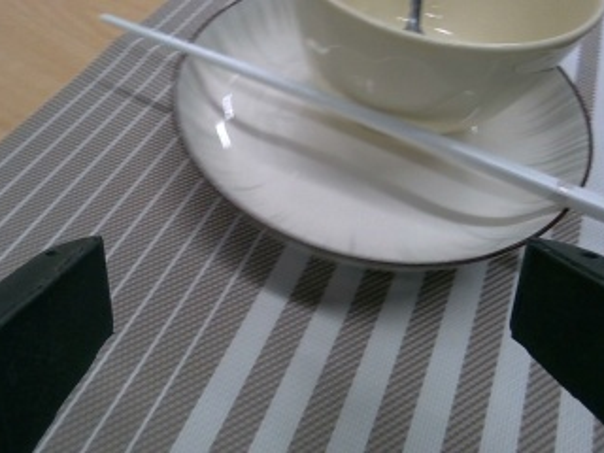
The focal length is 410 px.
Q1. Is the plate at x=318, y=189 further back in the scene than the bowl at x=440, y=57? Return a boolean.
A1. true

